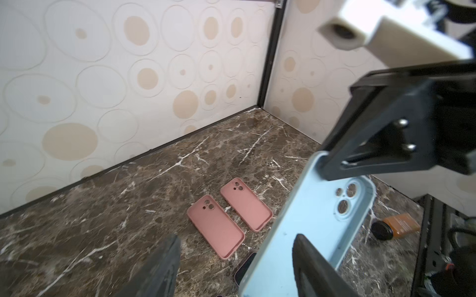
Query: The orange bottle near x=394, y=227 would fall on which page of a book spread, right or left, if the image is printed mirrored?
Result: left
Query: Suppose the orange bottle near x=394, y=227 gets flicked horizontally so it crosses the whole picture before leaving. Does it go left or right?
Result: left
